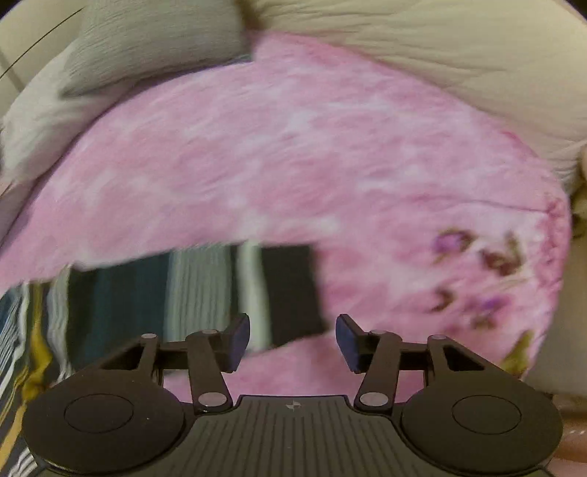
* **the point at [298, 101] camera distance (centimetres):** 36.6
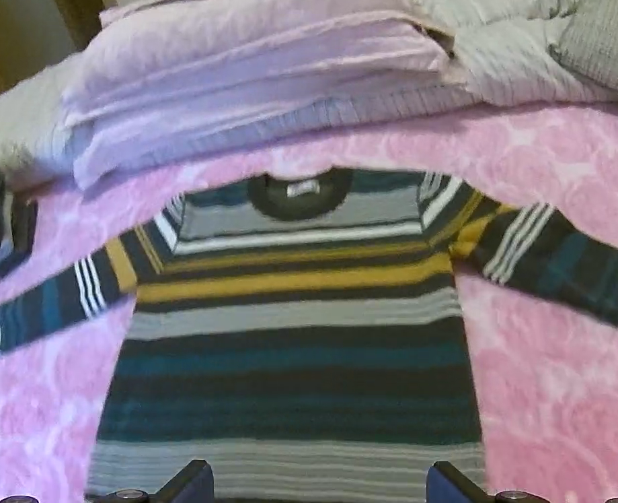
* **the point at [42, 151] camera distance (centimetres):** 95.1
